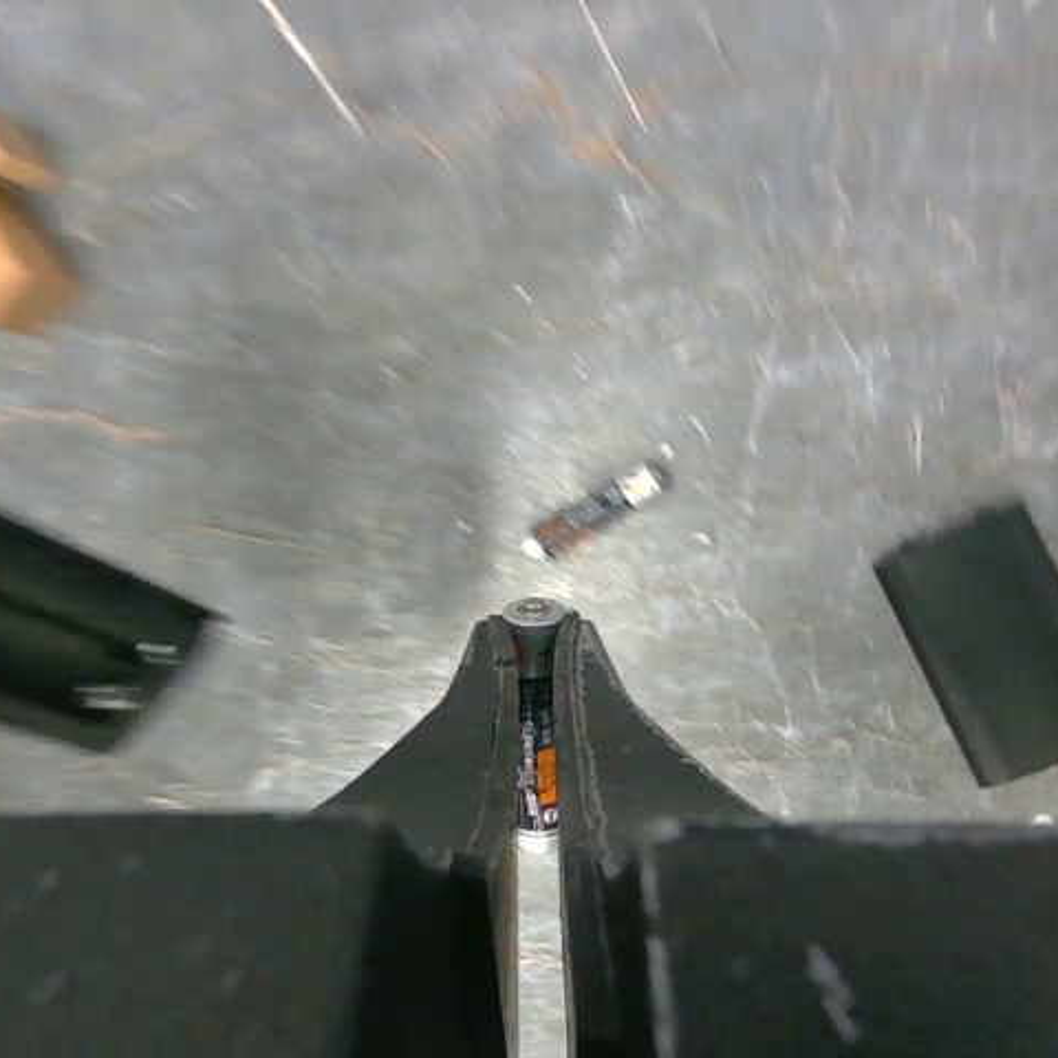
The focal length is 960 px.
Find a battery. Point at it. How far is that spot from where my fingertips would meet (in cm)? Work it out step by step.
Where the fingertips would meet: at (541, 641), depth ≈ 14.9 cm
Battery: at (571, 527), depth ≈ 27.1 cm
Forward = object depth − fingertip depth = 27.1 − 14.9 = 12.2 cm
Right of the fingertips ≈ 0.7 cm
Down from the fingertips ≈ -1.8 cm
Distance = √(forward² + right² + down²) = √(12.2² + 0.7² + (-1.8)²) = 12.4 cm
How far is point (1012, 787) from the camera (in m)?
0.24
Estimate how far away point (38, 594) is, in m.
0.17
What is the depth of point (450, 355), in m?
0.28
